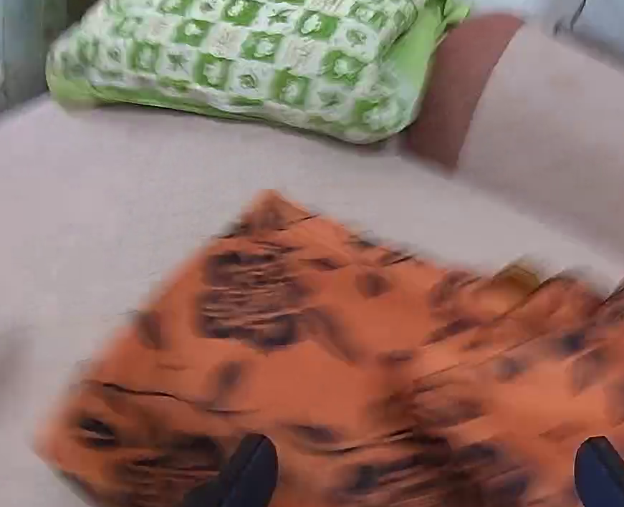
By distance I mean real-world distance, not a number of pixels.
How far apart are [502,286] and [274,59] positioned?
1.222 feet

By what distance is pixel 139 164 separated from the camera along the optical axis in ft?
1.513

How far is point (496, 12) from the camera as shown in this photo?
62.3 cm

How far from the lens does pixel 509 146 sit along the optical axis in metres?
0.512

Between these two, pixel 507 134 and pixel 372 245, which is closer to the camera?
pixel 372 245

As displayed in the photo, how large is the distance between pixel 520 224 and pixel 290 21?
389 mm

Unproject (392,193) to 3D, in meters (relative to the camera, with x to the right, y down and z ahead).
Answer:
(0.091, -0.070, 0.502)

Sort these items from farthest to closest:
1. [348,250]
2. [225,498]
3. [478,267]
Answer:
[478,267] > [348,250] > [225,498]

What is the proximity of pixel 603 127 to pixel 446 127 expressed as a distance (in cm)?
20.9

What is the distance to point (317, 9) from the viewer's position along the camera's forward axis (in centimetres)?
50.3

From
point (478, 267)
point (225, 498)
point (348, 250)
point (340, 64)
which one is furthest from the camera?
point (340, 64)

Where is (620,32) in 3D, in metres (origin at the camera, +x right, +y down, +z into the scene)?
(0.423, -0.353, 0.476)

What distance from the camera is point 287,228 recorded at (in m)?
0.334

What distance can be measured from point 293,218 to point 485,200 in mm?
307

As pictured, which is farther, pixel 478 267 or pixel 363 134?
pixel 363 134

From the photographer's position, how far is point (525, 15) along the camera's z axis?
65.6 centimetres

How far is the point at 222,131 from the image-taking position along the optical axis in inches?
21.61

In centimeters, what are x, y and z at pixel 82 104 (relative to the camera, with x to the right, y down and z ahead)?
(-36.4, -23.4, 59.1)

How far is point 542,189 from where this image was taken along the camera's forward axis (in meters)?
0.498

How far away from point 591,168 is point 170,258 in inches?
19.10

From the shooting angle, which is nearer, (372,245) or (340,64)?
(372,245)

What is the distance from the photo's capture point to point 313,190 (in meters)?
0.468

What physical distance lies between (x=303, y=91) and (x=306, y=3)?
0.135 m
